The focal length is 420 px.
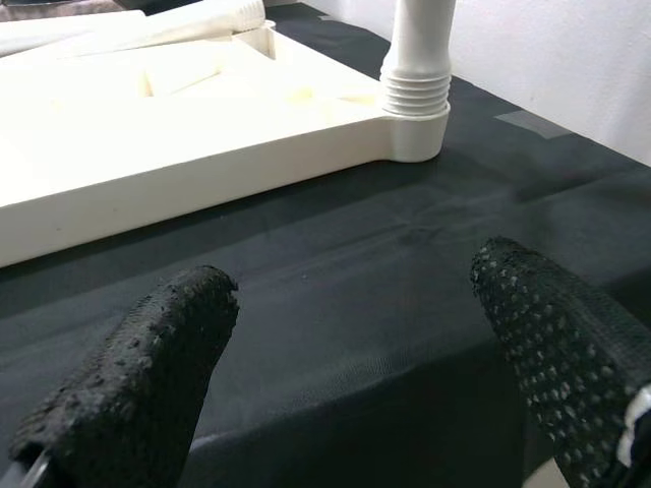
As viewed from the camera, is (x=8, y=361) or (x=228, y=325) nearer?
(x=228, y=325)

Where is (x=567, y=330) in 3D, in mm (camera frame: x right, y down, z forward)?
(39, 14, 68)

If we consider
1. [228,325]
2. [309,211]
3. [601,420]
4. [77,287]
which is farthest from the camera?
[309,211]

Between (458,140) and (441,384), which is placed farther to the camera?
(458,140)

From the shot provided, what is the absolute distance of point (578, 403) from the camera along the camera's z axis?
0.065 metres

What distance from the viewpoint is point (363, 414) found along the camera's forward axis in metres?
0.169

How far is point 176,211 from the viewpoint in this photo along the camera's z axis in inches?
9.91

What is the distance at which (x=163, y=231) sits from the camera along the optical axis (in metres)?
0.246

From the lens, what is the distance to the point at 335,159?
0.289 meters

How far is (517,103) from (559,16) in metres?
0.088

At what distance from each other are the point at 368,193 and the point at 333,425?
154mm

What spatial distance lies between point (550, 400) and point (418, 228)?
0.576 feet

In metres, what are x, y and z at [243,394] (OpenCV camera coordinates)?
(-0.034, 0.060, 0.164)

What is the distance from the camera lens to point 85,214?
0.755 ft

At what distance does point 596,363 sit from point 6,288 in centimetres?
25.5

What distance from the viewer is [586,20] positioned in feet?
1.232

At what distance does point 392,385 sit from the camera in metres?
0.172

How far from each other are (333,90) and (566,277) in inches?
12.04

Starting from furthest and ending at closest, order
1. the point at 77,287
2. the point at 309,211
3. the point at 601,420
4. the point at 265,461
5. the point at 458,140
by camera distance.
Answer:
1. the point at 458,140
2. the point at 309,211
3. the point at 77,287
4. the point at 265,461
5. the point at 601,420

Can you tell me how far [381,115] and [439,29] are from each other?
6.4 cm

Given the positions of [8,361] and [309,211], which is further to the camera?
[309,211]

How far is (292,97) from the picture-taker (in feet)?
1.184

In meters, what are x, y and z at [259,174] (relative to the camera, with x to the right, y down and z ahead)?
(-0.044, -0.043, 0.264)
